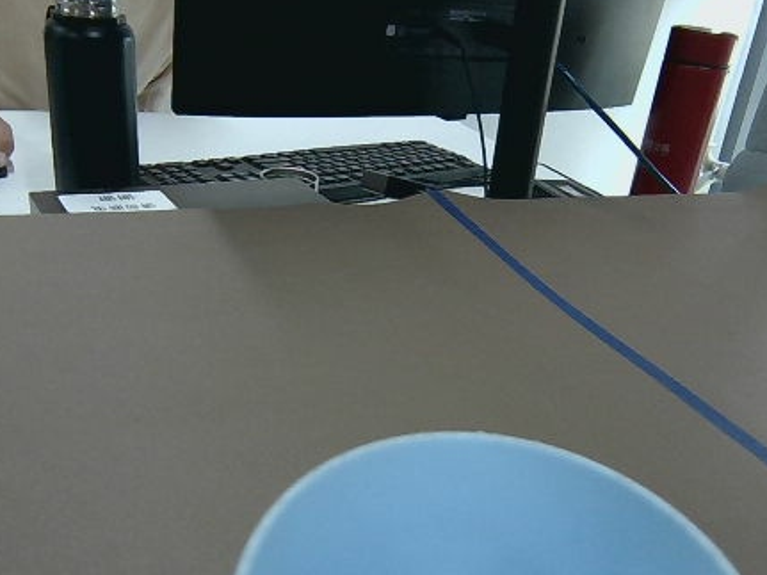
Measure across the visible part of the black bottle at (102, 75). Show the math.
Real span ≈ 6.8 cm
Endpoints: (48, 77), (135, 74)
Apparent span = √((135 − 48)² + (77 − 74)²) = 87 px
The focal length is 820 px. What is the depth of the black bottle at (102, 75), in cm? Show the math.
Depth = focal length × real span ÷ apparent span = 820 × 6.8 ÷ 87 = 64.1 cm
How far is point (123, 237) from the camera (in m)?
0.490
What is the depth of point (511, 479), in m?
0.181
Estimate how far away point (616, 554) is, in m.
0.173
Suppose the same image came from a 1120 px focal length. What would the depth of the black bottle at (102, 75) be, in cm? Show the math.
Depth = focal length × real span ÷ apparent span = 1120 × 6.8 ÷ 87 = 87.5 cm
